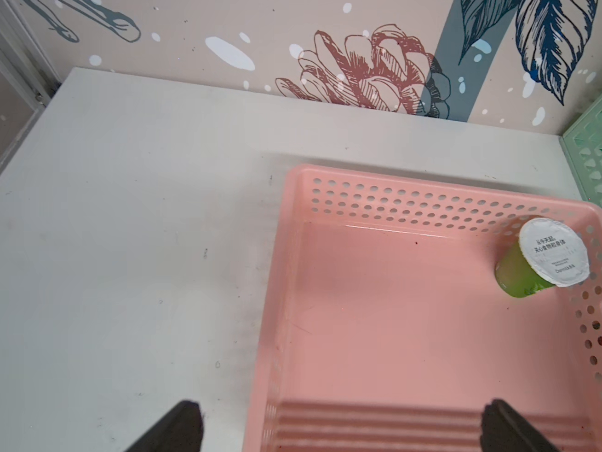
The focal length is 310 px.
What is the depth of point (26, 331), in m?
0.28
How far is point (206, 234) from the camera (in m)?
0.35
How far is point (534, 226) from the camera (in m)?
0.32
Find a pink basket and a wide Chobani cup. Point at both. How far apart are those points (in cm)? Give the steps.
Pink basket: at (395, 341), depth ≈ 31.8 cm
Wide Chobani cup: at (545, 260), depth ≈ 30.5 cm
Gap across the image ≈ 16.6 cm
Depth gap = 31.8 - 30.5 = 1.3 cm
Distance = √(gap across the image² + depth gap²) = √(16.6² + 1.3²) = 16.7 cm
